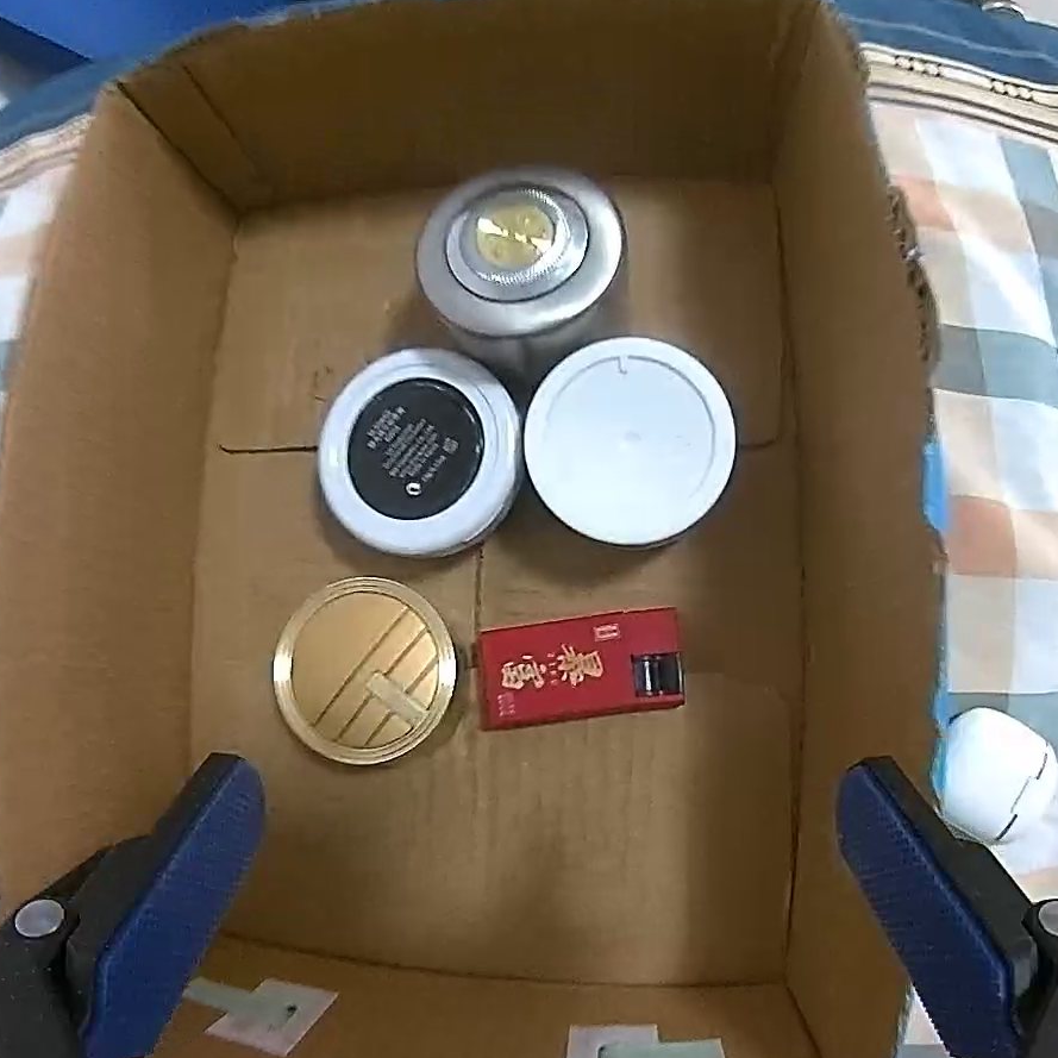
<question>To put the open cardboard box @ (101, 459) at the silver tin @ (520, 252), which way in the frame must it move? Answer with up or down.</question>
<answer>Up</answer>
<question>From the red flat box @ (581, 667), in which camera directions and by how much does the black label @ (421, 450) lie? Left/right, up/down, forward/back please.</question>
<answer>Left 2.1 inches, up 2.9 inches and back 0.1 inches</answer>
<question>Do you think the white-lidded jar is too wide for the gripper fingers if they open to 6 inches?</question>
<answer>No</answer>
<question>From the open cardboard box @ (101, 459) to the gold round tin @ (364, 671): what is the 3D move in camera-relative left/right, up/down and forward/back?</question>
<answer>Right 3.7 inches, down 2.8 inches and forward 0.6 inches</answer>
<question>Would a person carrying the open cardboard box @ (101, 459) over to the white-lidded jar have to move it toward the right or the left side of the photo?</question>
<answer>Right</answer>
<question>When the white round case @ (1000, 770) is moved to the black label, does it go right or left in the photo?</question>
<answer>Left</answer>
